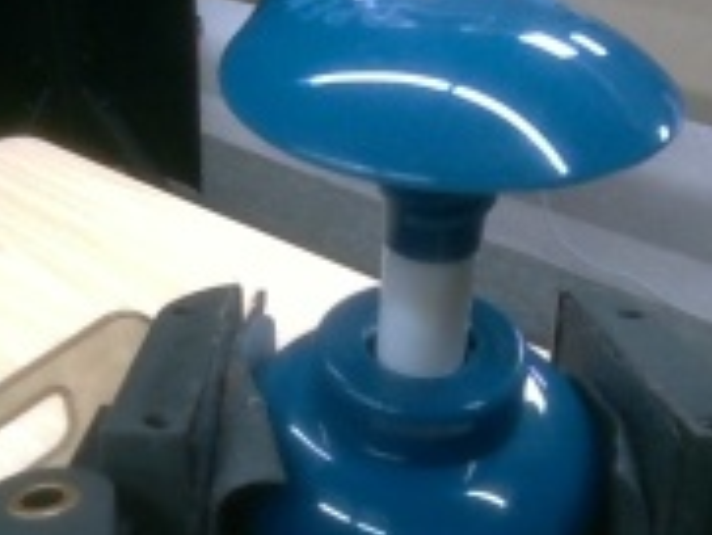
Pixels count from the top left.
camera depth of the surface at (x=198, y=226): 0.533 meters
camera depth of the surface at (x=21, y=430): 0.374 meters
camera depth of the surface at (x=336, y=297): 0.479 meters
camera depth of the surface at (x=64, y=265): 0.488 meters
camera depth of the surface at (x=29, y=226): 0.521 meters
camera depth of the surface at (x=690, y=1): 1.421 meters
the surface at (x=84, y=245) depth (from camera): 0.508 meters
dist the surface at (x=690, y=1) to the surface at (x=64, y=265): 1.247 meters
